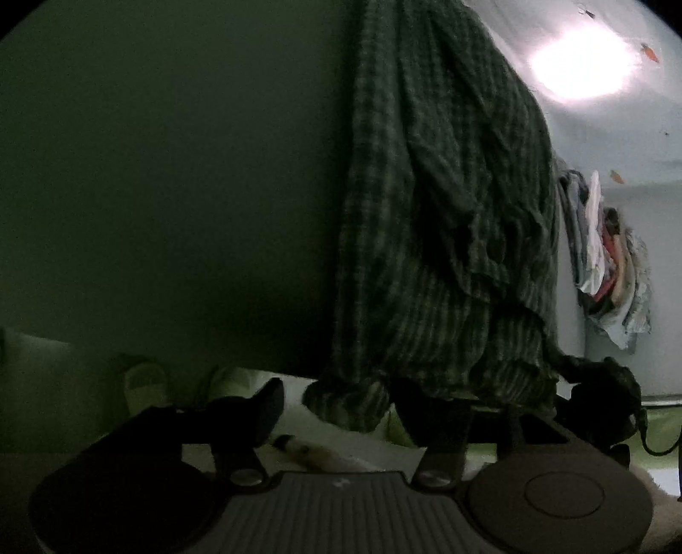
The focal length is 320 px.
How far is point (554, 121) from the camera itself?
61.3 centimetres

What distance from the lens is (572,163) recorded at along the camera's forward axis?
0.73 metres

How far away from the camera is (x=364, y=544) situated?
41 millimetres

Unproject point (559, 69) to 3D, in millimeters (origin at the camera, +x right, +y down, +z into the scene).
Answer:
(480, -526, 453)

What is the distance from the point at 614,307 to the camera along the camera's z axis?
63.0cm

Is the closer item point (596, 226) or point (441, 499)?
point (441, 499)

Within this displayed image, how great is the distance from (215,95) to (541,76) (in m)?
0.79

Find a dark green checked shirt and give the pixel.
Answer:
(435, 213)

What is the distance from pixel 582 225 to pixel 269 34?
0.77m

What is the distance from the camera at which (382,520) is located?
0.05 metres

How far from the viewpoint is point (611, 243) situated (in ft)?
2.04

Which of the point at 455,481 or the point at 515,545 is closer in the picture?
the point at 515,545

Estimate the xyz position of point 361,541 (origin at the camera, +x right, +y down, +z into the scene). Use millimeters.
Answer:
(2, 40, 42)

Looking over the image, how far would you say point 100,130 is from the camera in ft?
0.20

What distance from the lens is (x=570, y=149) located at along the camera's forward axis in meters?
0.69

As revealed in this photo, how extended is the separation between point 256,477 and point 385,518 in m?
0.03

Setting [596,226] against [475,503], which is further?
[596,226]
